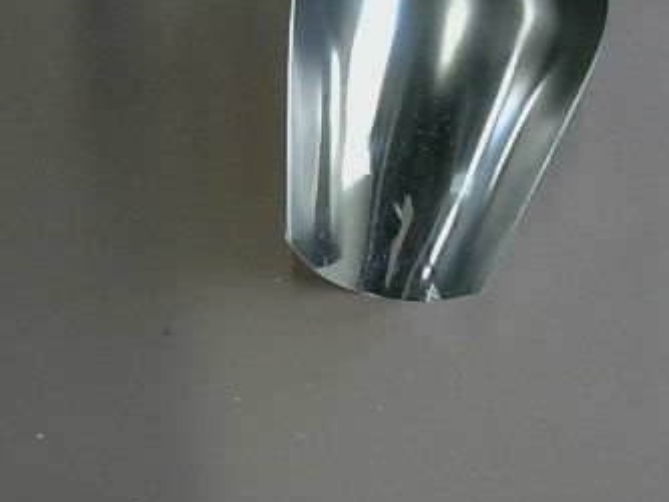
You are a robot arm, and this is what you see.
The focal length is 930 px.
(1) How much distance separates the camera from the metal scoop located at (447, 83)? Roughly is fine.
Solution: The metal scoop located at (447, 83) is at a depth of 30 cm.
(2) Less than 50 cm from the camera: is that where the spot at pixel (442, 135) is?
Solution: yep
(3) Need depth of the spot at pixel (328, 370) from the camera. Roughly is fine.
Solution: As far as I can tell, the spot at pixel (328, 370) is 33 cm from the camera.
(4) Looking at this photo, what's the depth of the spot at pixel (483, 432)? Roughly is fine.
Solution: The image puts the spot at pixel (483, 432) at a depth of 33 cm.
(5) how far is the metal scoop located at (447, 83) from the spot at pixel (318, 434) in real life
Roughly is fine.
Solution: The vector from the spot at pixel (318, 434) to the metal scoop located at (447, 83) has a length of 13 cm.
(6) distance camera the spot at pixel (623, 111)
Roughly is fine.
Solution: The spot at pixel (623, 111) has a depth from the camera of 32 cm.
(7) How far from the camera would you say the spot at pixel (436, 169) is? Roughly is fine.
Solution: The spot at pixel (436, 169) lies at roughly 30 cm from the camera.
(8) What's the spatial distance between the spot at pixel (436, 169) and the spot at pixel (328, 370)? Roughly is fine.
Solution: The straight-line distance between the spot at pixel (436, 169) and the spot at pixel (328, 370) is 8 cm.
